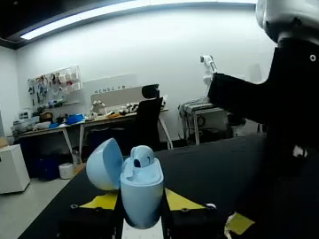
[request] Compare the spot at 215,2 with the earbud case at 141,190: which one is closer to the camera?
[reply] The earbud case at 141,190
[request] depth of the spot at 228,13
[reply] 295 cm
[request] How far off is the spot at 53,60 from whoever took this picture?
[reply] 296 cm
[request] Is it more than 600 cm from the camera to the spot at 161,20?
[reply] Nope
[request] What's the depth to the spot at 110,92?
[reply] 303 cm
[request] Tell me the distance between the earbud case at 141,190 and the spot at 204,85.
[reply] 312 cm
[request] Find which of the spot at 204,85 and the spot at 188,159 lies farther from the camera.
[reply] The spot at 204,85
[request] Estimate the distance that separates the spot at 215,2 and the spot at 110,92.
[reply] 255 cm
